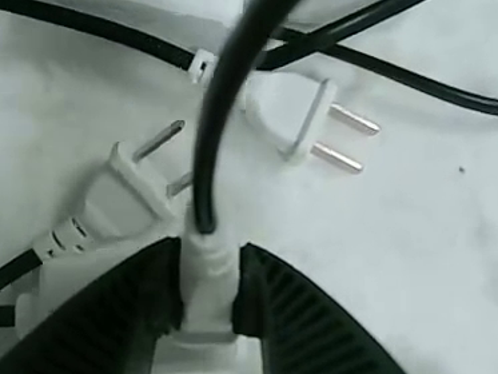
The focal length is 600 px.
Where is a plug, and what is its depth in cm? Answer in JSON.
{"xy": [287, 107], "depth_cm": 16.6}
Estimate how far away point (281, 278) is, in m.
0.122
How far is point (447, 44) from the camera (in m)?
0.171
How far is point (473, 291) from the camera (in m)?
0.154
